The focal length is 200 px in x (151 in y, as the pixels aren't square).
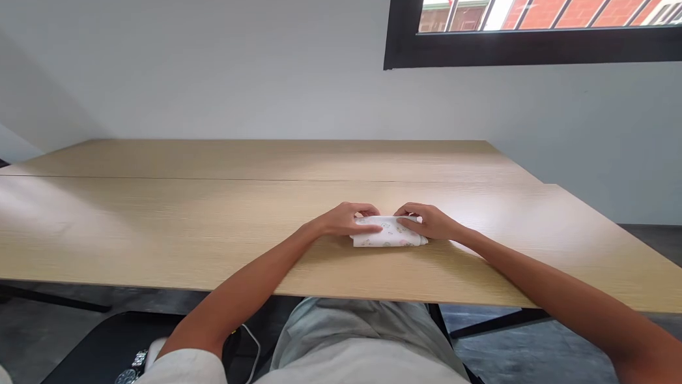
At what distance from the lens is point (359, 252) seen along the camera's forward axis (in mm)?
370

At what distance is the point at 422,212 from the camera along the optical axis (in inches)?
14.63

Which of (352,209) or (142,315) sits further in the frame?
(142,315)

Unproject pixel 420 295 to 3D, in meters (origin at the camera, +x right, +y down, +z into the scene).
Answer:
(0.127, 0.216, 0.298)

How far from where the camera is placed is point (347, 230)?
35.9 centimetres

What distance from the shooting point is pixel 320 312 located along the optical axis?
1.238 ft

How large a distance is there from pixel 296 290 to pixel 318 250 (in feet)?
0.307

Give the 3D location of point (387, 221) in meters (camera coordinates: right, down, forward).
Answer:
(0.095, 0.079, 0.408)

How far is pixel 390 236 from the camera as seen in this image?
1.215ft

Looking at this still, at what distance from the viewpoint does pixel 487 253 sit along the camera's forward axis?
0.319 metres

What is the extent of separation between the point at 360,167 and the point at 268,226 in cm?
37.6

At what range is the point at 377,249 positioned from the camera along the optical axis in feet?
1.216

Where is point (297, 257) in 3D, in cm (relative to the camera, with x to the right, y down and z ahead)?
(-7.3, 14.6, 33.2)

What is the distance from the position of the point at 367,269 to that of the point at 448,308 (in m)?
0.972

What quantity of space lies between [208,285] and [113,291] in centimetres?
125.2

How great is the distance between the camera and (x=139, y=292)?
100.7 centimetres

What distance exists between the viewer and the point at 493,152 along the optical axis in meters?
0.761

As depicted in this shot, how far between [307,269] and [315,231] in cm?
9.0

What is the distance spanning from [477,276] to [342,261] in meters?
0.233
